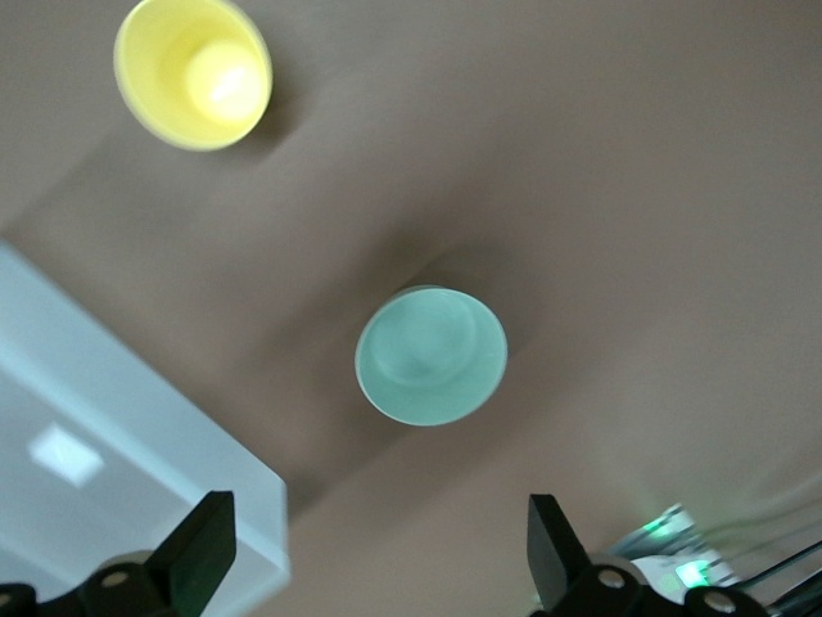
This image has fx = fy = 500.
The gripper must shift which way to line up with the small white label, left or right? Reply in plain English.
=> Left!
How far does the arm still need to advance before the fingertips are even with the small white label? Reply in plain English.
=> Looks like 9.8 inches.
